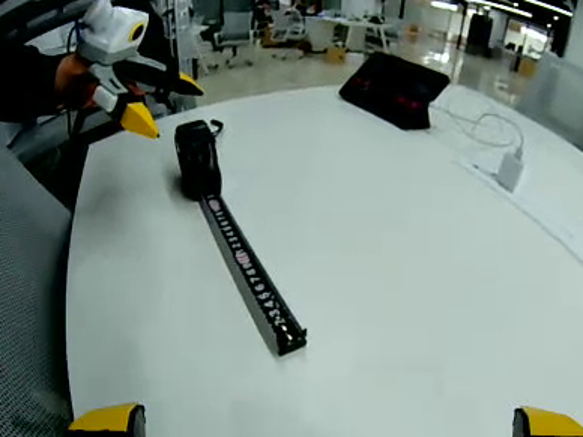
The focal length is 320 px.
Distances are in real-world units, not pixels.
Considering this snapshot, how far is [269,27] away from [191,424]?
5085 millimetres

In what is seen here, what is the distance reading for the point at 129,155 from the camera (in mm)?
505

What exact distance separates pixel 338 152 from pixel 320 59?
4.138 metres

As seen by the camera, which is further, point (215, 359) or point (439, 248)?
point (439, 248)

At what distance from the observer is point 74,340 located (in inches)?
9.14

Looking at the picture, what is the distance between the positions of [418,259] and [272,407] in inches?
8.01

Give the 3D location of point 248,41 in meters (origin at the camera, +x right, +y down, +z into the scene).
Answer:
(-0.632, -2.400, 3.812)

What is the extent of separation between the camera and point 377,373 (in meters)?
0.213

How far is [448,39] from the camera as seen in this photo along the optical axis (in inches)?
174.93

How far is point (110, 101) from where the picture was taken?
0.279m

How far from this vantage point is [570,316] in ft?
0.766

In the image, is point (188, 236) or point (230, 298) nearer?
point (230, 298)

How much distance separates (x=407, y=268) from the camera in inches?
11.60

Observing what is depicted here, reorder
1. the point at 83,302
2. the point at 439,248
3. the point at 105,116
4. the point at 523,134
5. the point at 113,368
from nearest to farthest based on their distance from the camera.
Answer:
1. the point at 113,368
2. the point at 83,302
3. the point at 439,248
4. the point at 523,134
5. the point at 105,116

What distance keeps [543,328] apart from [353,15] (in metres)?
5.187

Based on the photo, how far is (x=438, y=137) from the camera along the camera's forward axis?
544mm

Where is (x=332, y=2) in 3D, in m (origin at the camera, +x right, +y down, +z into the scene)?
(0.584, -3.824, 4.621)

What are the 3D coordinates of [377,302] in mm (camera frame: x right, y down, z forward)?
(75, 73, 264)

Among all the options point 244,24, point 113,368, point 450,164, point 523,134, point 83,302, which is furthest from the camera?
point 244,24

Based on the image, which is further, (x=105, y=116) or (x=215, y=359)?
(x=105, y=116)

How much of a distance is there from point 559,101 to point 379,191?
37.96 inches

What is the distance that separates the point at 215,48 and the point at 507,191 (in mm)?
4299

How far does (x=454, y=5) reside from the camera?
4136 mm
